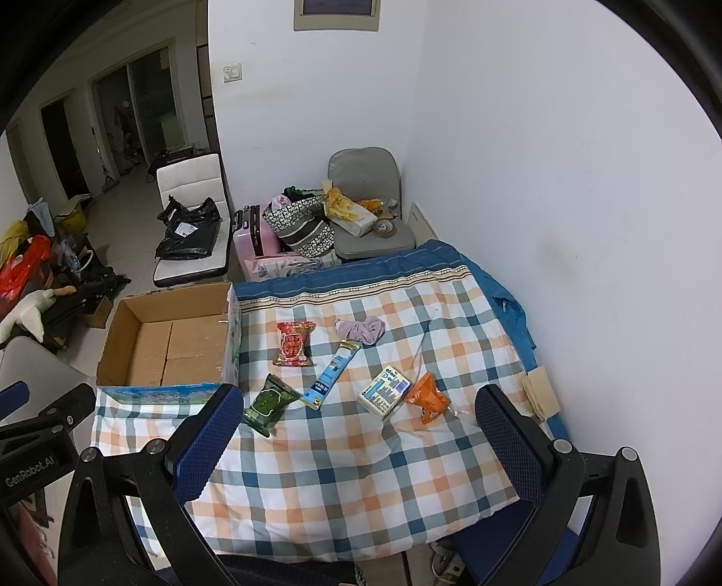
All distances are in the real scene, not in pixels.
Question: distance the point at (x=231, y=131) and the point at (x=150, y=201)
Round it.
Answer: 2.33 m.

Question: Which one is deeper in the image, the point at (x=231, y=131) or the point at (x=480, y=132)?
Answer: The point at (x=231, y=131).

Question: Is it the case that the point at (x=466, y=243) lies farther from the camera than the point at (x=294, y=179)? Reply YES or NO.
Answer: NO.

